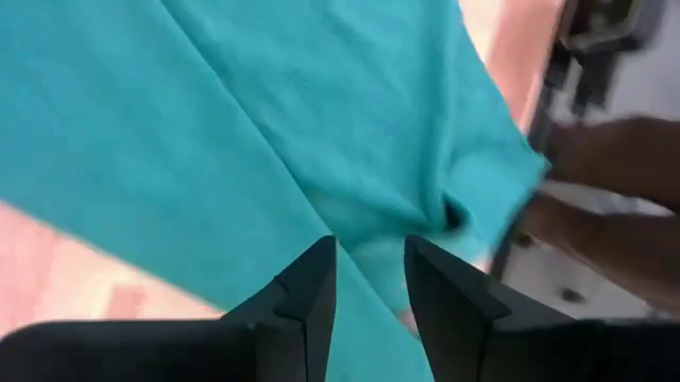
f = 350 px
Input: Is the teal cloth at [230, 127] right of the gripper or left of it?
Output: From what I can see, left.
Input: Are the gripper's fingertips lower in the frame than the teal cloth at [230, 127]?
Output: Yes.
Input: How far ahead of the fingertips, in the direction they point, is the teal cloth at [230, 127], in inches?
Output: 3.1 inches from the fingertips.
